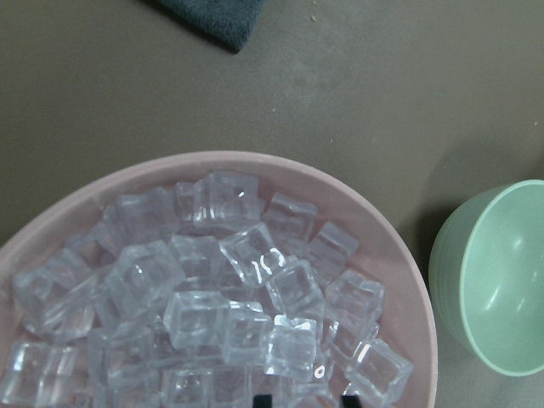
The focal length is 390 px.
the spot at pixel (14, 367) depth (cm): 15.8
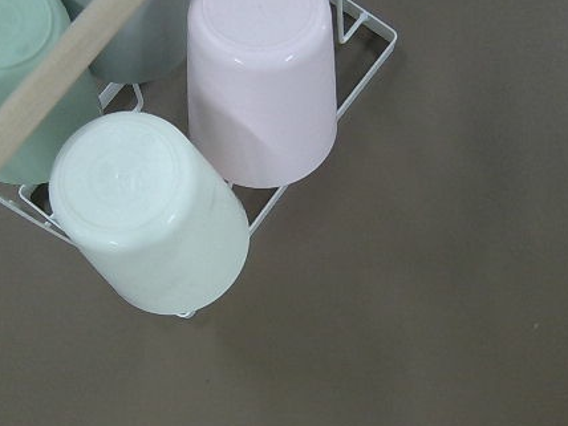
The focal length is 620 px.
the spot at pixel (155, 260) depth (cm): 23.3
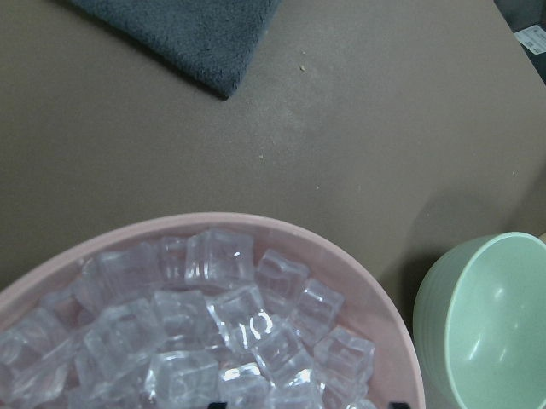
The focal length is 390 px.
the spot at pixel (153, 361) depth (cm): 16.0
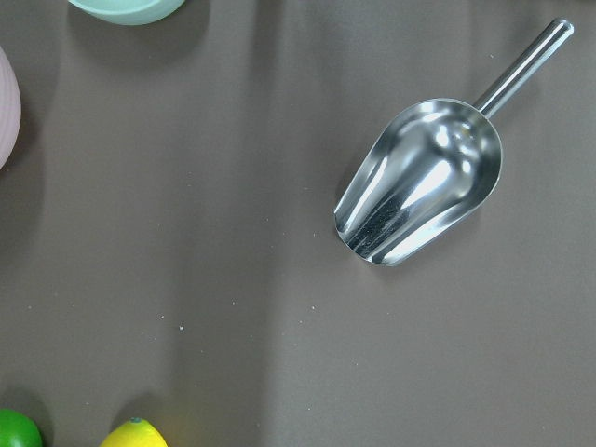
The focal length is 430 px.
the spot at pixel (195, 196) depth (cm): 39.0
